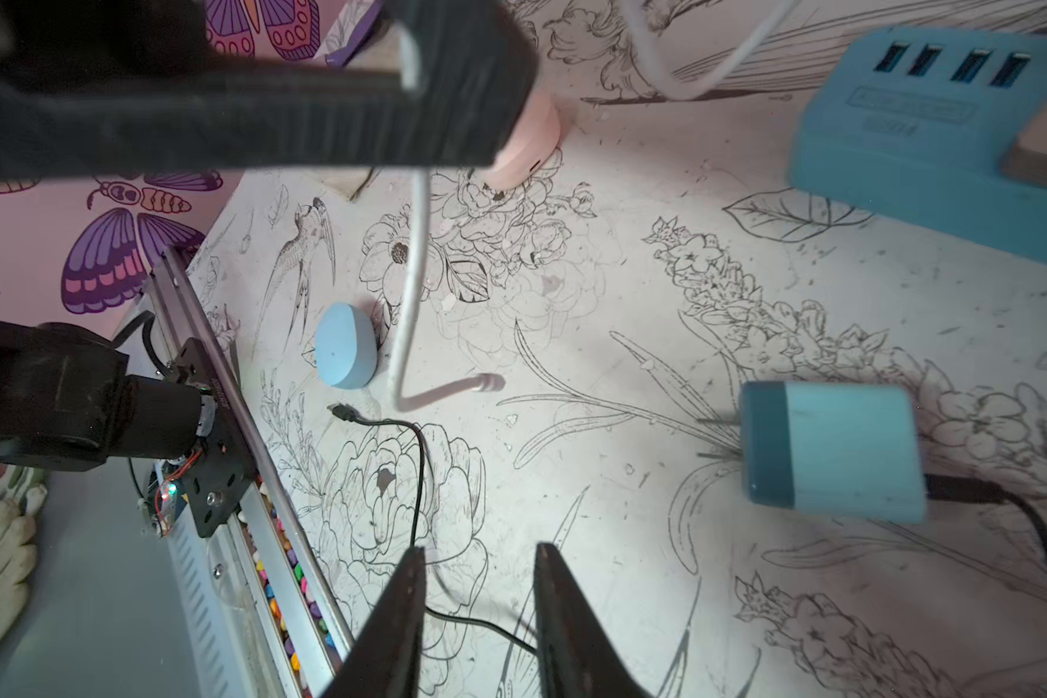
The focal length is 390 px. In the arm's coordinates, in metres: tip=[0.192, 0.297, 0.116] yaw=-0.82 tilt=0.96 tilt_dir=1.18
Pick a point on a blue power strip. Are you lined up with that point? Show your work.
Blue power strip: at (922, 108)
Spot straight below the gripper: (599, 543)
Offset right in the picture: about 0.136 m
Offset up in the picture: about 0.136 m
Picture right, in the arm's axes = (cos(yaw), sin(yaw)) = (cos(-0.82), sin(-0.82)) = (0.682, -0.731)
Picture up, in the arm's axes = (-sin(yaw), cos(yaw)) = (0.731, 0.682)
Move = offset right * picture right + offset up * picture up = 0.136 * (0.682, -0.731) + 0.136 * (0.731, 0.682) = (0.192, -0.007) m
New position = tip + move = (0.192, 0.297) + (0.192, -0.007) = (0.384, 0.290) m
Distance to move = sqrt(0.192^2 + (-0.007)^2) = 0.192 m
Lined up (within 0.02 m)? 0.192 >= 0.02, so no
